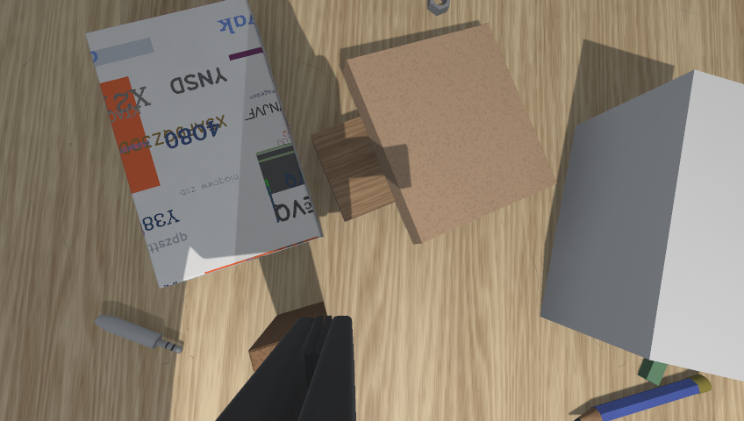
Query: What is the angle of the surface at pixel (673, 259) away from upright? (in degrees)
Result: 90
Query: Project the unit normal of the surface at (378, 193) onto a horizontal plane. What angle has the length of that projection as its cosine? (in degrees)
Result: 90
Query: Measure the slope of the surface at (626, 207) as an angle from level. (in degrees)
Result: 90
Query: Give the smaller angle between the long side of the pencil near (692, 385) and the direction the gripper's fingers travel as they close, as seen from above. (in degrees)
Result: 10
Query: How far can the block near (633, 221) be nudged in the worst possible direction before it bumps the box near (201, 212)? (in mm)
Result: 142
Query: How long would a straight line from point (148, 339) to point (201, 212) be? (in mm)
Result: 79
